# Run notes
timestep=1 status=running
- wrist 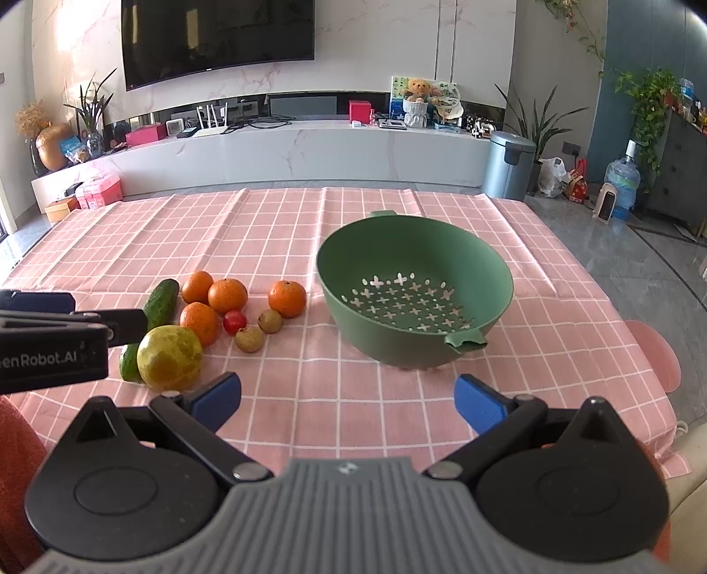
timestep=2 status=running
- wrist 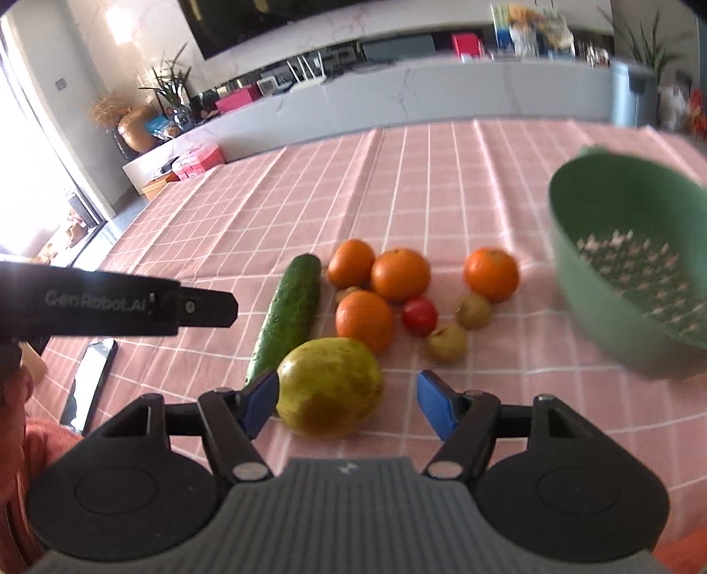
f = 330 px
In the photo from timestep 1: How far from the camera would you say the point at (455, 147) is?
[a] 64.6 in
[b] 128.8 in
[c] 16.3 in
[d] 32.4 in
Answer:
a
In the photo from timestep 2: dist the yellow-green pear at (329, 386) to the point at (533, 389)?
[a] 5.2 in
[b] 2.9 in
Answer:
a
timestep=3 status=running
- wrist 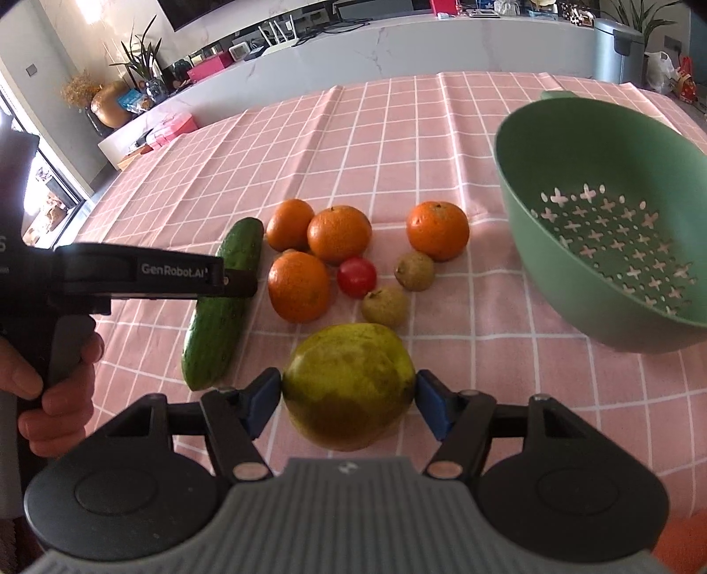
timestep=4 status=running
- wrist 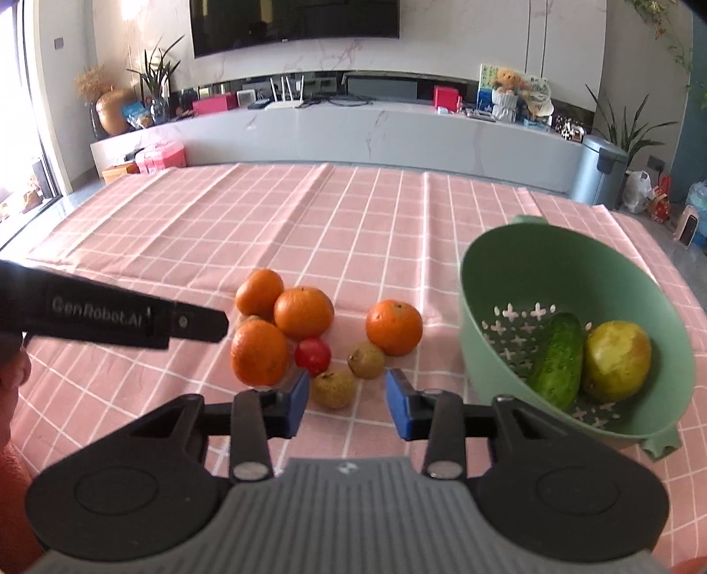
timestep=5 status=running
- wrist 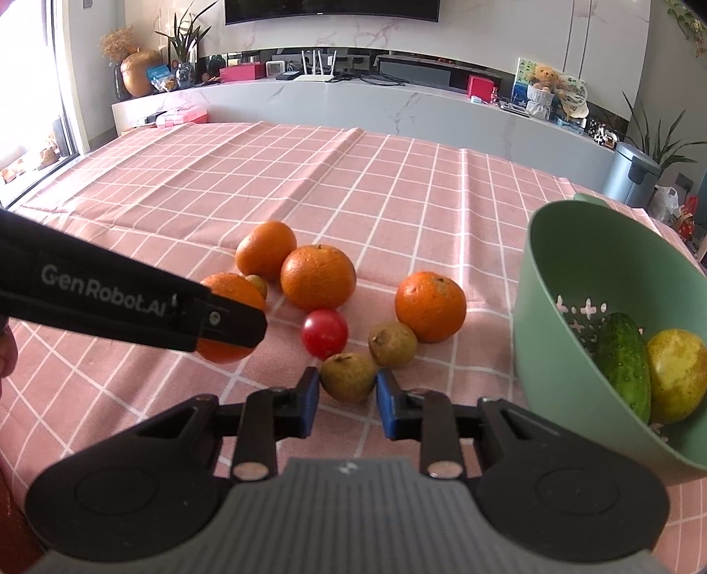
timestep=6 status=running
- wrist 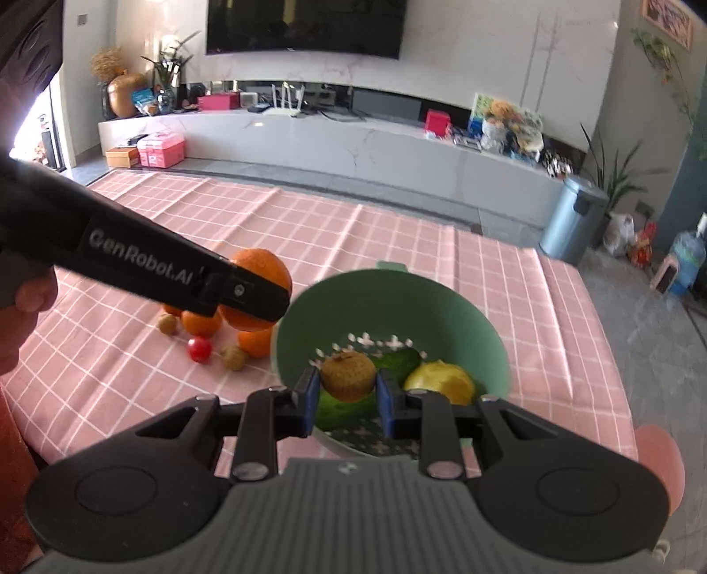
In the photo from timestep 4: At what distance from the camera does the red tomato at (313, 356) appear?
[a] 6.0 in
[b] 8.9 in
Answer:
b
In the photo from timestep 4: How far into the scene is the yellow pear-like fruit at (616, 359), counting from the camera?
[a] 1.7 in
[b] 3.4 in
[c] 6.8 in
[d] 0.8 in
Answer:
c
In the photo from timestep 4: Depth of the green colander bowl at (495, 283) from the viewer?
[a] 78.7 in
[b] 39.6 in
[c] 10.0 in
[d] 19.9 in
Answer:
c
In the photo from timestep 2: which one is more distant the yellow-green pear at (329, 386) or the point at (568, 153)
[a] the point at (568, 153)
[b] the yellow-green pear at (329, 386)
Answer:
a
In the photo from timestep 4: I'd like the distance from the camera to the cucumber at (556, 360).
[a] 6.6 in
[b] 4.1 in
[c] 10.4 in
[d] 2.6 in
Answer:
a
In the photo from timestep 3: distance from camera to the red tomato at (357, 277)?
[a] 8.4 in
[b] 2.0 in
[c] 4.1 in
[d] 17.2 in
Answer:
a
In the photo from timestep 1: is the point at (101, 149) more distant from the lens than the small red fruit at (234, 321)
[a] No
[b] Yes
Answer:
b
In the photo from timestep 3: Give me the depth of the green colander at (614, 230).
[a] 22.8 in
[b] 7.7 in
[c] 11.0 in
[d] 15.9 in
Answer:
b
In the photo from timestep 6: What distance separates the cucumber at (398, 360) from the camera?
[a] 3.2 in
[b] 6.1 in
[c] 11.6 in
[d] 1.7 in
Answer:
c
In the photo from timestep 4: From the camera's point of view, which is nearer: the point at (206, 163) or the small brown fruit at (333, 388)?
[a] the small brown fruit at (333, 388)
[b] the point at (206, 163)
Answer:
a
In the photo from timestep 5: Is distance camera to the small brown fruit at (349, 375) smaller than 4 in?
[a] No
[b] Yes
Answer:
a
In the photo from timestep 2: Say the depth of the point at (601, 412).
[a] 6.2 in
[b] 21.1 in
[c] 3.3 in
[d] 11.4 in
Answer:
a
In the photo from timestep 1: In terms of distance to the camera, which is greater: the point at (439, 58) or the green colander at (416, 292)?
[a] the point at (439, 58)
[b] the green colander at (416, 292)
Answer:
a
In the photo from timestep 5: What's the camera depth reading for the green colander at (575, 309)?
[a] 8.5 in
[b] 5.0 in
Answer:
a
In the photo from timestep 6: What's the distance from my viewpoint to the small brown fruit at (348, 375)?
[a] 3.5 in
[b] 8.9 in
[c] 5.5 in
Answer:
c
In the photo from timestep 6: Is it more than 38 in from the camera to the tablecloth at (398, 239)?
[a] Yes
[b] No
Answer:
b
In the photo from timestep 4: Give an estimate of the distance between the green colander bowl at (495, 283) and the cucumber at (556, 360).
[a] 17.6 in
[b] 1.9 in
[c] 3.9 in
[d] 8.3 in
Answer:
c
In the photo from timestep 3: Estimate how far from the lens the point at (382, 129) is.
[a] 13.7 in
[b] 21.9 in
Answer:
a
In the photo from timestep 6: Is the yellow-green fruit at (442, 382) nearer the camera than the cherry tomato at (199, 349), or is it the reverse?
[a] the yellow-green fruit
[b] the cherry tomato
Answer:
a
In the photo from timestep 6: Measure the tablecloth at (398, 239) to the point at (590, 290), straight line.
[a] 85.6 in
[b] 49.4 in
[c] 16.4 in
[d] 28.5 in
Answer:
b
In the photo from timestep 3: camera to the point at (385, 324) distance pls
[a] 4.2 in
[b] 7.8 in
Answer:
b
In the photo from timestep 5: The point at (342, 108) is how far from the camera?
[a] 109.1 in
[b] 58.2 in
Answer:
b
